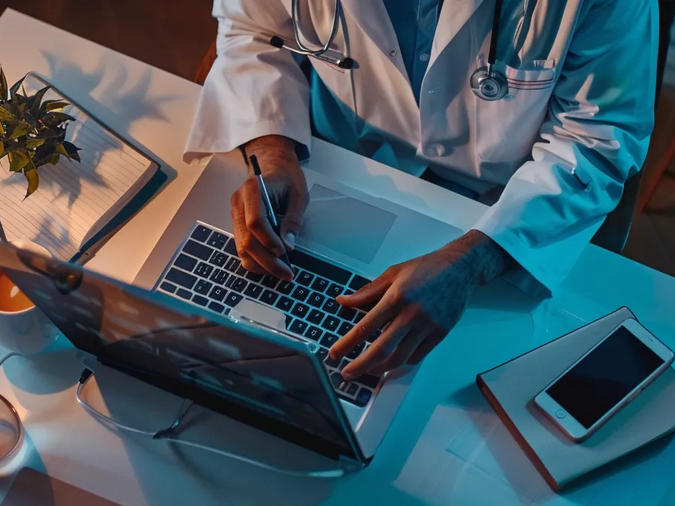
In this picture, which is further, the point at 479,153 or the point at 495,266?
the point at 479,153

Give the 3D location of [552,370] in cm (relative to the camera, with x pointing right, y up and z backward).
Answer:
(27, -15, -117)

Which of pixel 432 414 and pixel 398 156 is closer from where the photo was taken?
pixel 432 414

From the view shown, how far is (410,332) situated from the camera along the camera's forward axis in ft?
3.80

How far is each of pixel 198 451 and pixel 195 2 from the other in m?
1.78

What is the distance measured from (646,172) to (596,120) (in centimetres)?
107

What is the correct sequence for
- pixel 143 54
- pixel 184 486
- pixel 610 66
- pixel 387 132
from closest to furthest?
pixel 184 486 < pixel 610 66 < pixel 387 132 < pixel 143 54

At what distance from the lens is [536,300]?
128cm

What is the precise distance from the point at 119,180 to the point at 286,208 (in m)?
0.25

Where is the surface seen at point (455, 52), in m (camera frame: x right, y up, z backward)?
(0.18, 0.30, -1.40)

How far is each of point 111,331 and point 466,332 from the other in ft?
1.56

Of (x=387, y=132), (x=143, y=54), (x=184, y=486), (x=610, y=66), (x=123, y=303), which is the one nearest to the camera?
(x=123, y=303)

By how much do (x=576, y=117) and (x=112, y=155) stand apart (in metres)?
0.68

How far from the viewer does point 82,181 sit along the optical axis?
133 centimetres

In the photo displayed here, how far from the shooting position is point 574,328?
1240mm

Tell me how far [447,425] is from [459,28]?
576mm

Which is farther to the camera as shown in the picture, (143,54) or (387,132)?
(143,54)

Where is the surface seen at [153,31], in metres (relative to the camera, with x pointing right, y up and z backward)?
(-0.51, 0.62, -2.59)

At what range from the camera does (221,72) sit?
1.46m

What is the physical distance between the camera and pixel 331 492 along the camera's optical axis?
113 centimetres

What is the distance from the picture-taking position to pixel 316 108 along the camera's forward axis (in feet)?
5.25

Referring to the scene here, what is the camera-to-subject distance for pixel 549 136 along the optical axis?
56.0 inches

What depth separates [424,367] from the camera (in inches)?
47.7
